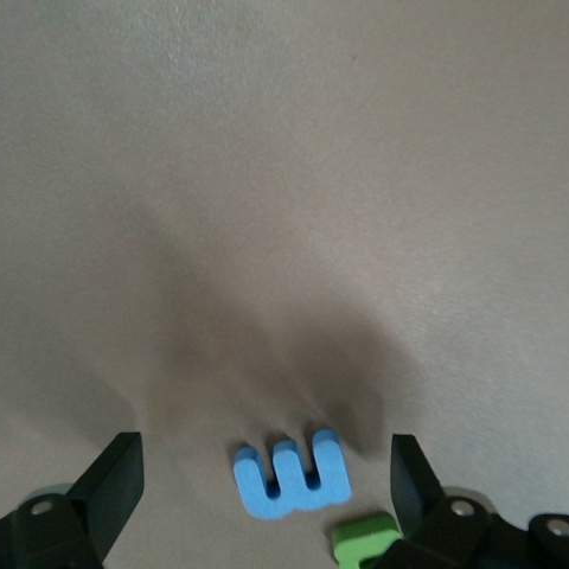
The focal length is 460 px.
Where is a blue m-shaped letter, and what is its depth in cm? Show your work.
Pixel: (292, 479)
Endpoints: (238, 488), (344, 464)
Size in pixels = √((344 − 238)² + (488 − 464)²) = 109 px
True size ≈ 3.6 cm
Distance from the camera = focal length × true size / size in pixels = 460 × 3.6 / 109 = 15.2 cm
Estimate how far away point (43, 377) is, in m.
0.148
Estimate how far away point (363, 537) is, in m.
0.156
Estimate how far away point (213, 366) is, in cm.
14.9
